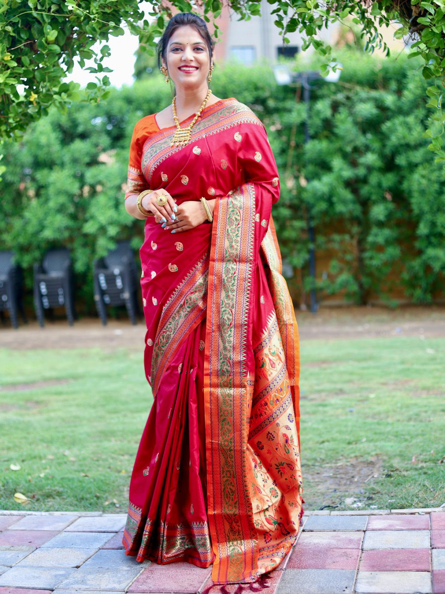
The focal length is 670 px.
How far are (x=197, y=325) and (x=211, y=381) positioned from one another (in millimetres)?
231

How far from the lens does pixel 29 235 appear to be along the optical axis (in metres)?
10.4

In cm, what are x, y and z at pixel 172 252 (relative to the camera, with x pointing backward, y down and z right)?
(-270, -18, -20)

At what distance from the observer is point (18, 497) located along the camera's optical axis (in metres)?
3.52

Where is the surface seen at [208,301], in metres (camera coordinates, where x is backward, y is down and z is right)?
(-2.63, 0.02, -0.06)

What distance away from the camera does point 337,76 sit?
946cm

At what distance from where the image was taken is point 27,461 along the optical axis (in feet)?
13.5

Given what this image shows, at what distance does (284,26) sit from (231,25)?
20145 mm

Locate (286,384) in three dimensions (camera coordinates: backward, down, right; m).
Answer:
(-2.75, 0.36, 0.26)

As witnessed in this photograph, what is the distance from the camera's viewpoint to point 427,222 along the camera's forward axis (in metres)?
9.32

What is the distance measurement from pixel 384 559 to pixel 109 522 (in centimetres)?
128

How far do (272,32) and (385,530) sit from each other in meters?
21.6

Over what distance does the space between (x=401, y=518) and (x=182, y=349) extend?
3.96 ft

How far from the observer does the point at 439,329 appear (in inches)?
330

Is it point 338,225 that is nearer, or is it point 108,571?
point 108,571

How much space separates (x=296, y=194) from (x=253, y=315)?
766 centimetres

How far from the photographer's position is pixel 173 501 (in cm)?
261

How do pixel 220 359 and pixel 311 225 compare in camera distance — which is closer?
pixel 220 359

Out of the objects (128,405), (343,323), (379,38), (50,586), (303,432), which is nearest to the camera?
(50,586)

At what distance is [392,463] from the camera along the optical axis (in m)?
3.68

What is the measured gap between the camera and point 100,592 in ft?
7.74

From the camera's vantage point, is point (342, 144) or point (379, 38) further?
point (342, 144)

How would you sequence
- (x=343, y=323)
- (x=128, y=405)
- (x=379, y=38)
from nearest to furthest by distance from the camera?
1. (x=379, y=38)
2. (x=128, y=405)
3. (x=343, y=323)
